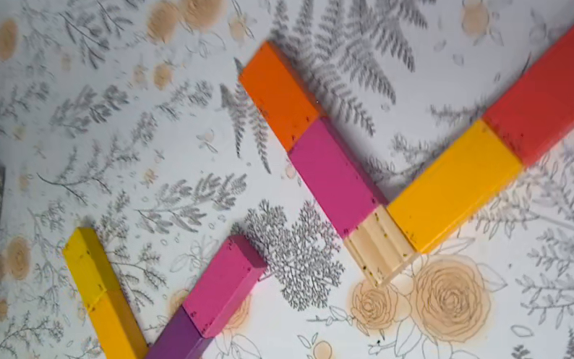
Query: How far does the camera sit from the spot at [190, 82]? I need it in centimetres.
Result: roughly 35.8 centimetres
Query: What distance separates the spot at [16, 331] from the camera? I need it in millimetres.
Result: roughly 459 millimetres
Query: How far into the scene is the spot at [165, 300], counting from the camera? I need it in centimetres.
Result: roughly 35.2 centimetres
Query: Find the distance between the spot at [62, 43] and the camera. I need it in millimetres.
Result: roughly 453 millimetres
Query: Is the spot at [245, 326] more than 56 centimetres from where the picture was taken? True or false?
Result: false
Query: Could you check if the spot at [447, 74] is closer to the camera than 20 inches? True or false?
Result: true
